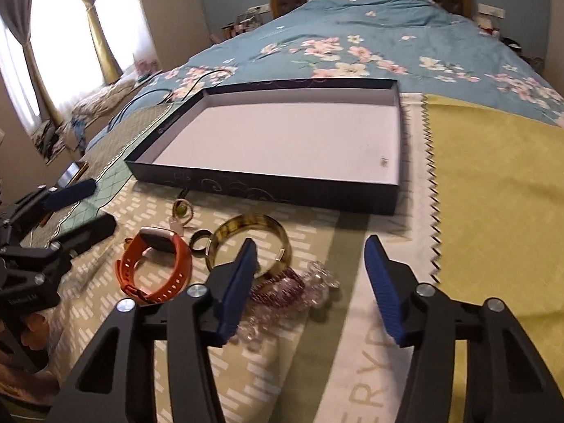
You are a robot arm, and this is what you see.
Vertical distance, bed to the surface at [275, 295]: 1.5 centimeters
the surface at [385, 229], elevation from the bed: 0.0 centimeters
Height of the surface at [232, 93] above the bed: 1.7 centimeters
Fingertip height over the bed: 3.4 centimeters
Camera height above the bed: 14.9 centimeters
